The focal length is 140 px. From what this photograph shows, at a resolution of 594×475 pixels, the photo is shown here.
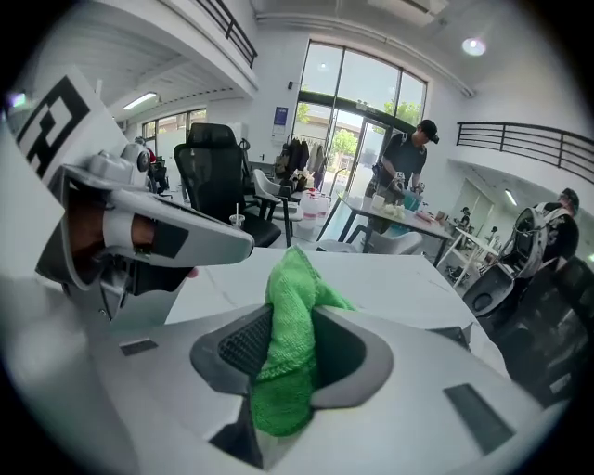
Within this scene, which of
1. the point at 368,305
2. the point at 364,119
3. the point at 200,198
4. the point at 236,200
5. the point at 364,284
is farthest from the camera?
the point at 364,119

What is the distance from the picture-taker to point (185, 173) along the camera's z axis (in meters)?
0.709

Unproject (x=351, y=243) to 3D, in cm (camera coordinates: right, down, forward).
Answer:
(40.1, 6.2, 97.8)

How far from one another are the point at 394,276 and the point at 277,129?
151.04 inches

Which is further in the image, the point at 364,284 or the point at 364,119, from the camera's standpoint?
the point at 364,119

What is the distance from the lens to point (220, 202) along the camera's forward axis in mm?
946

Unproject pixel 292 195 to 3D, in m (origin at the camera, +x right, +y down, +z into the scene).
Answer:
(-0.086, -0.941, 3.216)

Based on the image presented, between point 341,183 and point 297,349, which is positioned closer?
point 297,349

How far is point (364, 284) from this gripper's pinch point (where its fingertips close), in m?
0.237

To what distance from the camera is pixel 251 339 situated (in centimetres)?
6.8

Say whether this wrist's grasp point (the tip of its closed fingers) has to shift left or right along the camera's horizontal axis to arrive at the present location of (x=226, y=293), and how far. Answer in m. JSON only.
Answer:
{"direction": "left", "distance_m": 0.112}

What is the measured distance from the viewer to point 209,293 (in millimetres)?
206

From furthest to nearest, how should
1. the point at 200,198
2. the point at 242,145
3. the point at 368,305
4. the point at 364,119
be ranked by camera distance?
the point at 364,119 → the point at 242,145 → the point at 200,198 → the point at 368,305

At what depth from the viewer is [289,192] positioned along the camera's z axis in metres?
1.573

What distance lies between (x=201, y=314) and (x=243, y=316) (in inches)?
6.45

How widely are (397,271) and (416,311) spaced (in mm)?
125

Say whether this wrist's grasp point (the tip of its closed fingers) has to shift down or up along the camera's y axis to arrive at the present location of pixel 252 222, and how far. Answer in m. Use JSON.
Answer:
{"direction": "up", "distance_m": 0.152}

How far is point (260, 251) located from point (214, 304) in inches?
6.09

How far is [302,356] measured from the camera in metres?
0.076

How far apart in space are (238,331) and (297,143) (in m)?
3.678

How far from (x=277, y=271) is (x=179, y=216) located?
2.88 inches

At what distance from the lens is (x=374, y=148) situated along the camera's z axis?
3141 mm

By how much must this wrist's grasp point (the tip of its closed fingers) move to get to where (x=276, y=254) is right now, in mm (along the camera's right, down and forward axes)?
(-41, -7, 215)

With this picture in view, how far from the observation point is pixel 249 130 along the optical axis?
294.6cm

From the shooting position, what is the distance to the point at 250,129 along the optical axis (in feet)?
9.619

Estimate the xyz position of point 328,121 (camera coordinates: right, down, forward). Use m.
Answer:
(0.802, -2.897, 2.915)

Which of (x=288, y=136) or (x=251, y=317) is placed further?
(x=288, y=136)
